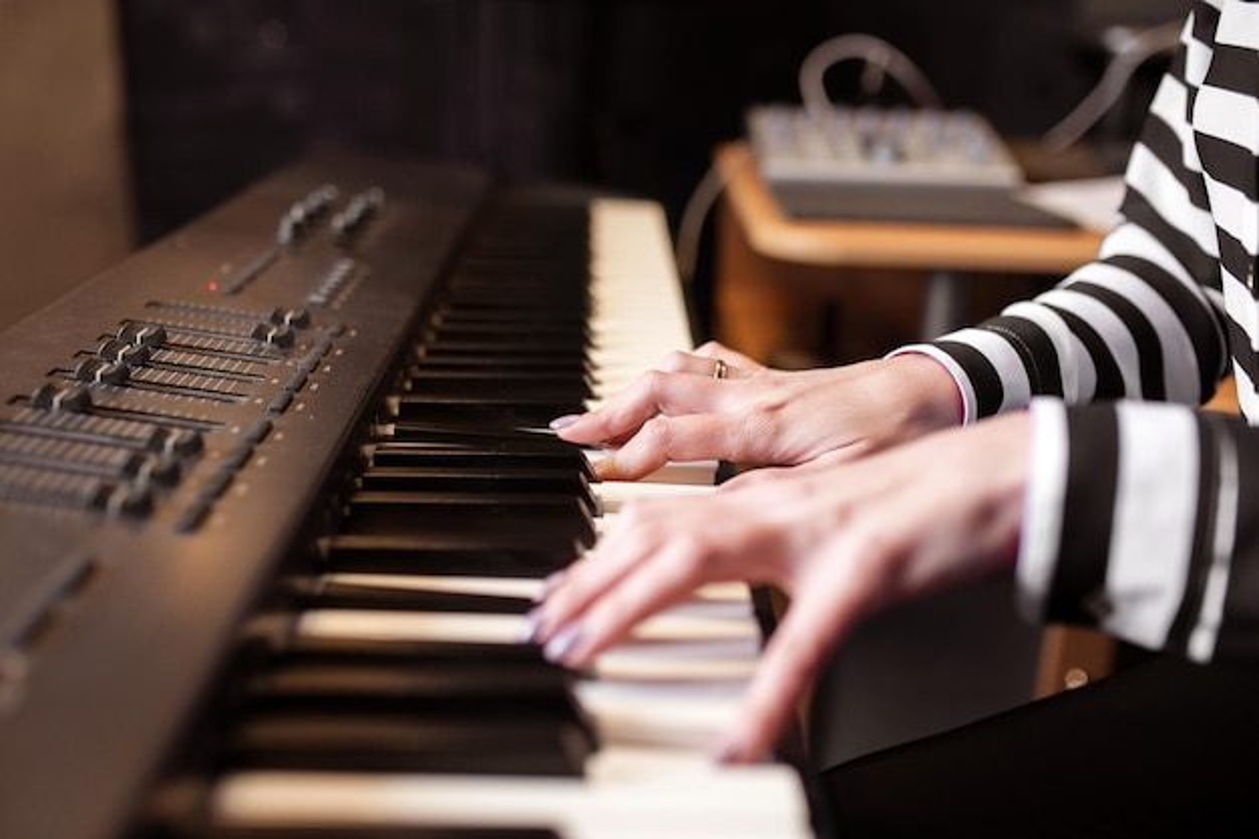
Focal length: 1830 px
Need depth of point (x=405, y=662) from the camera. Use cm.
roughly 53.7 centimetres
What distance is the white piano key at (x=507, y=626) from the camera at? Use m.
roughly 0.556 metres
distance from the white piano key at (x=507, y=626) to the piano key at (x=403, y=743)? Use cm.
roughly 5.8 centimetres
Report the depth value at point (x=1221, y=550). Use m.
roughly 0.540 metres
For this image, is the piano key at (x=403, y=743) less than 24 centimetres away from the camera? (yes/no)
no
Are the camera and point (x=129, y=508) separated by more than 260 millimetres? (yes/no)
yes
